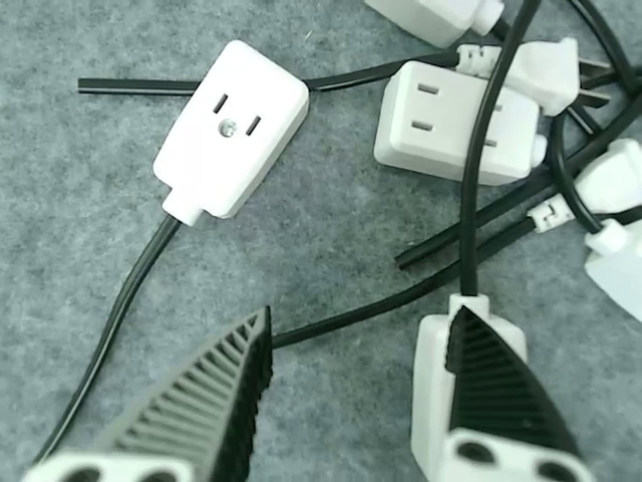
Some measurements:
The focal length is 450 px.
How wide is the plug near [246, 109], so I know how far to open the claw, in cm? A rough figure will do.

3 cm

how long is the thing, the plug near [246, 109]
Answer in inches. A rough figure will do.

2 in

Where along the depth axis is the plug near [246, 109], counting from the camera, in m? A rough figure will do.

0.12 m

